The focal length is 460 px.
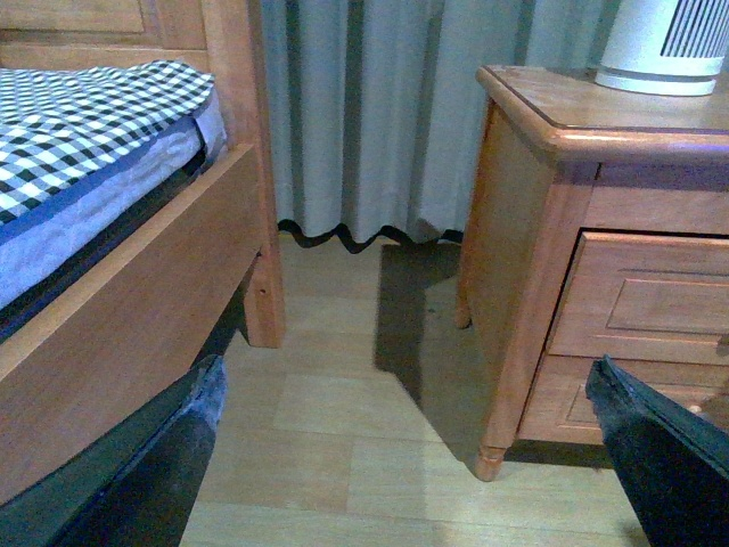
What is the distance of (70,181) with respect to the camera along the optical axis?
1.026ft

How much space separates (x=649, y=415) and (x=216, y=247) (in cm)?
49.6

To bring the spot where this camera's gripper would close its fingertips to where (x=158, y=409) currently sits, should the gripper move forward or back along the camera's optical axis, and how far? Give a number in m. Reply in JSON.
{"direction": "back", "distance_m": 0.023}

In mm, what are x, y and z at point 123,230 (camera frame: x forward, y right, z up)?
(389, -207, 42)

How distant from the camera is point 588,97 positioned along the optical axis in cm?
49.3

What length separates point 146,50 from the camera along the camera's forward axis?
55.7 cm

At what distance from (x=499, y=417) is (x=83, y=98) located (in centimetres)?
55.7

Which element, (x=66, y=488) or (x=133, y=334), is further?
(x=133, y=334)

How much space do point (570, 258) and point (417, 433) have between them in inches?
14.98

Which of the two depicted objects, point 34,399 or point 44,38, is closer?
point 34,399

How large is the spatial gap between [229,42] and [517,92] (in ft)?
1.149

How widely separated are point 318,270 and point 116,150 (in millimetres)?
739

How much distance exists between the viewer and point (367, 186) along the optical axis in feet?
3.457

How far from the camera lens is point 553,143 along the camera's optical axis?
0.367 meters

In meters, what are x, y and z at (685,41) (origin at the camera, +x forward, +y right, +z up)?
(0.476, 0.339, 0.252)

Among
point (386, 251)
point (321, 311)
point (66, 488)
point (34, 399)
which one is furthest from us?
point (386, 251)

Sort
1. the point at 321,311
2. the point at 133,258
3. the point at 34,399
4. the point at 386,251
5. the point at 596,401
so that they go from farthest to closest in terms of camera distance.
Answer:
the point at 386,251, the point at 321,311, the point at 133,258, the point at 34,399, the point at 596,401

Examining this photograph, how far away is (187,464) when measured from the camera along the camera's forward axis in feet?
0.275

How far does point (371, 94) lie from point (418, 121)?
12.9 centimetres

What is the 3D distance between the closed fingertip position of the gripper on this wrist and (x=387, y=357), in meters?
0.743

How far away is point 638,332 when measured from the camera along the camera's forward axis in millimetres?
457

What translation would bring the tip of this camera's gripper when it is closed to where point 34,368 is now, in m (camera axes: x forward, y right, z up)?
(0.150, -0.193, -0.028)

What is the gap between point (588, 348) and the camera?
0.475 meters

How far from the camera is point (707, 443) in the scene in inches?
2.84

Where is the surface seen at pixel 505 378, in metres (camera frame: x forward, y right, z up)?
(0.519, 0.161, -0.113)

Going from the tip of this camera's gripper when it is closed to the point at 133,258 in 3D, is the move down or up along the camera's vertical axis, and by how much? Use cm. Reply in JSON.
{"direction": "up", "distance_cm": 3.8}

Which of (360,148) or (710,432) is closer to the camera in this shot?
(710,432)
